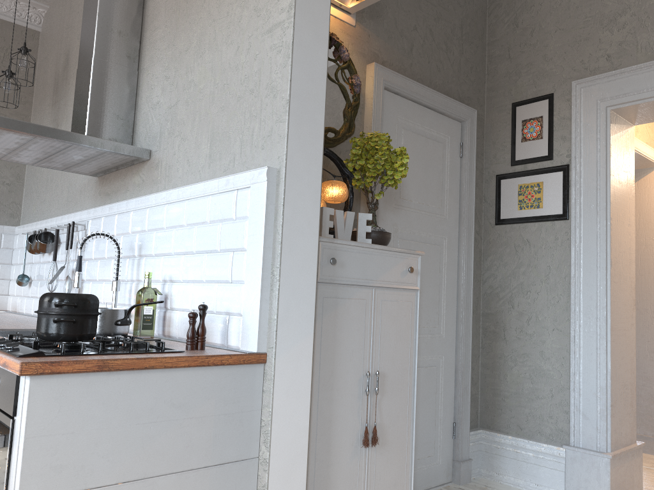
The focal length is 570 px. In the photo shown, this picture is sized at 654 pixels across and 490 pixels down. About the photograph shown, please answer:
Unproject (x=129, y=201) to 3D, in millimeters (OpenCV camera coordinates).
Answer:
(-1126, -223, 2877)

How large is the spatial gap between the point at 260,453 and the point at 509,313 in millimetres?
2048

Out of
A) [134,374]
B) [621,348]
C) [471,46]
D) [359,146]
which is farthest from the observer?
[471,46]

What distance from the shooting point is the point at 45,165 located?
3.09 meters

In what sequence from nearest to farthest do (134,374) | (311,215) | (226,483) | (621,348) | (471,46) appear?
1. (134,374)
2. (226,483)
3. (311,215)
4. (621,348)
5. (471,46)

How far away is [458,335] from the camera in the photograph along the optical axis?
3435 millimetres

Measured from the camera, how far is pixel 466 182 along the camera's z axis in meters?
3.52

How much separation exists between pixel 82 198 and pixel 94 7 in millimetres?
1149

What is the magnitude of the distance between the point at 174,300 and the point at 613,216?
2376 millimetres

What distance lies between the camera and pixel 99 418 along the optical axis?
5.23 ft

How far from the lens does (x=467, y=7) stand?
3.70m

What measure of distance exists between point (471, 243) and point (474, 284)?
0.28m

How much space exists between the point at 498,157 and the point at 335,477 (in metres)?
2.33

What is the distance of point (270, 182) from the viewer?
2031mm

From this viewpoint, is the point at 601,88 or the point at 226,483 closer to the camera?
the point at 226,483

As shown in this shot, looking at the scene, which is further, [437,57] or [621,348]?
[437,57]

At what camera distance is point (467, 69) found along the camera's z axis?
3.67m

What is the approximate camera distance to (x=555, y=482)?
3184 mm

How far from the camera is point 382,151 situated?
2536mm

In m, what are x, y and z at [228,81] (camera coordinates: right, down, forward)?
(-0.52, -0.68, 2.37)

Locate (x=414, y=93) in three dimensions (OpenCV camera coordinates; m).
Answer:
(0.35, -0.85, 3.19)

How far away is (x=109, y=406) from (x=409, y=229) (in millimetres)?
1936

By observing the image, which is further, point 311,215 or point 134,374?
point 311,215
